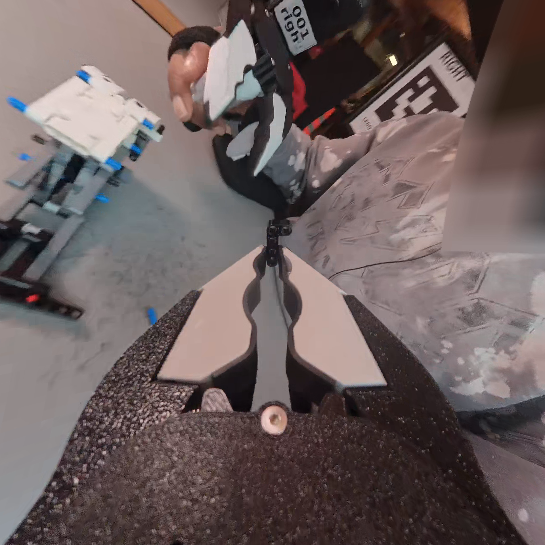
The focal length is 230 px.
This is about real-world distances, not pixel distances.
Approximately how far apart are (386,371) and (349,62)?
1.374m

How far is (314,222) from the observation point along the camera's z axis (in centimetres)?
36.9

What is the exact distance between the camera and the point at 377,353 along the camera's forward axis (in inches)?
2.81

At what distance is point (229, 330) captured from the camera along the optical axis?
7.9cm

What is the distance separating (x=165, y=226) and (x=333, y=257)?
21.4cm

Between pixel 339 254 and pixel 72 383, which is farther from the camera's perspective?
pixel 339 254

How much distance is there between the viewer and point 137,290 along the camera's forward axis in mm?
207

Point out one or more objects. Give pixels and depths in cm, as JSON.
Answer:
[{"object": "small black L-shaped beam", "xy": [273, 240], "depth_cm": 14.0}]

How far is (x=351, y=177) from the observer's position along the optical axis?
0.358 metres

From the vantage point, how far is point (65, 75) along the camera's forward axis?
0.844ft

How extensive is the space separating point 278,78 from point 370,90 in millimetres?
3898

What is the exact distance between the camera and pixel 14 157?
187 millimetres

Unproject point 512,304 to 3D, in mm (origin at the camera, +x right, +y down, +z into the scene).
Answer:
(222, 29, 212)

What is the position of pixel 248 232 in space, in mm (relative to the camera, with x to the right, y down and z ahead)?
(-38, -63, 366)

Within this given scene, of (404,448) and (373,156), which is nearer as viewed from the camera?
(404,448)

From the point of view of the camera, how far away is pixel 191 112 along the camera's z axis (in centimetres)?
18.6

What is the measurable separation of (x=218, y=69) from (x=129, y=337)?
0.210 meters

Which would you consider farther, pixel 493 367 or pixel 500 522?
pixel 493 367
